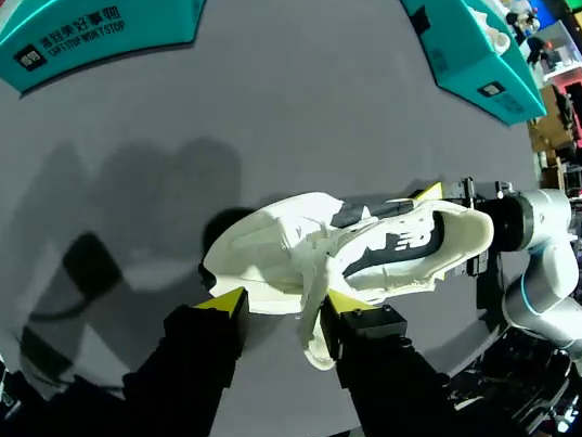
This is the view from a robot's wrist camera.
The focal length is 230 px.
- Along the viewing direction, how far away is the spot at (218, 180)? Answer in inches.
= 8.9
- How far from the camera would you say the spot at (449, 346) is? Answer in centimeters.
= 31.8
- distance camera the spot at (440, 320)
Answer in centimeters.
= 30.5
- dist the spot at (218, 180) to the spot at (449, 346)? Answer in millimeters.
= 491
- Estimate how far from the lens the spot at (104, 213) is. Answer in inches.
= 7.7
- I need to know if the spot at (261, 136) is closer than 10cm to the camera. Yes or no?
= No
